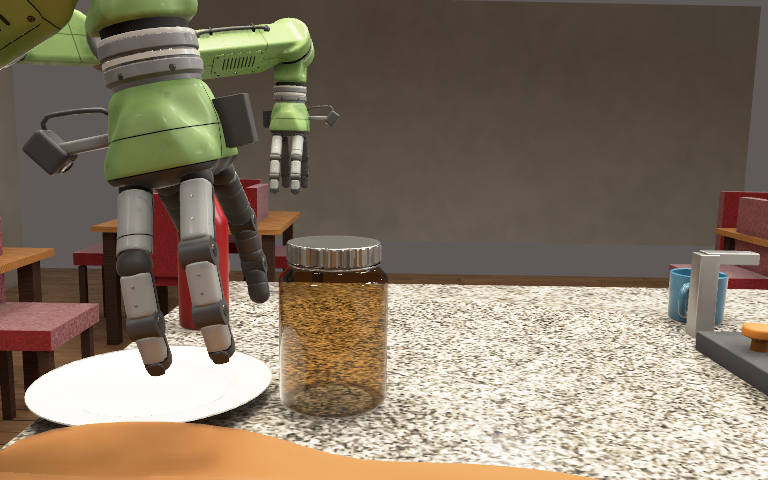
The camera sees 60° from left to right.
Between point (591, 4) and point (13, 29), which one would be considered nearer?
point (13, 29)

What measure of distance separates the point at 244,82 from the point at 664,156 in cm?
538.5

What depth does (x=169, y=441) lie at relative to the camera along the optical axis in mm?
386

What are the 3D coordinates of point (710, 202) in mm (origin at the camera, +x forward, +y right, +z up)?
(8632, 4197, 482)

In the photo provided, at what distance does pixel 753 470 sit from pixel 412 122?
8027mm

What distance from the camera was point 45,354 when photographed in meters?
2.552

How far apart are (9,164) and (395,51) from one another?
461.1 cm

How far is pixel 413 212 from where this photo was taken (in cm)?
861.6

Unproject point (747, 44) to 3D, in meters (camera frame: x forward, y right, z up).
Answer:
(8.355, 4.523, 2.432)

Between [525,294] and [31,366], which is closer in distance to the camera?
[525,294]

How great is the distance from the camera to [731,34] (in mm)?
8336

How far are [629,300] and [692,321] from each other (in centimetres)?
24.5

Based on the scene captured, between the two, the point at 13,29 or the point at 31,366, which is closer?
the point at 13,29

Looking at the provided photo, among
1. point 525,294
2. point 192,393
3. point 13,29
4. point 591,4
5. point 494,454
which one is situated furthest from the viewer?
point 591,4

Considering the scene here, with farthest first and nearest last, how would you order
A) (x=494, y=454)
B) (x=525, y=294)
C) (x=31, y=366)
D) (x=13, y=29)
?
(x=31, y=366) → (x=525, y=294) → (x=494, y=454) → (x=13, y=29)

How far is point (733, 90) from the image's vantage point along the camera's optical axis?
8.433 meters

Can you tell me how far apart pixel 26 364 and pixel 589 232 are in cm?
708.4

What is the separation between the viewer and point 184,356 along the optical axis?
852mm

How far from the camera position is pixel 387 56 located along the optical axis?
8338 mm

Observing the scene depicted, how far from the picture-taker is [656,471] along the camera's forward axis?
603 millimetres

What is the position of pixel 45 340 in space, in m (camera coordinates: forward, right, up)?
(2.524, -1.272, -0.378)

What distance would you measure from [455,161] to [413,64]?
1316mm

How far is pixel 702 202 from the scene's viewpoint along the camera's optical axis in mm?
8631
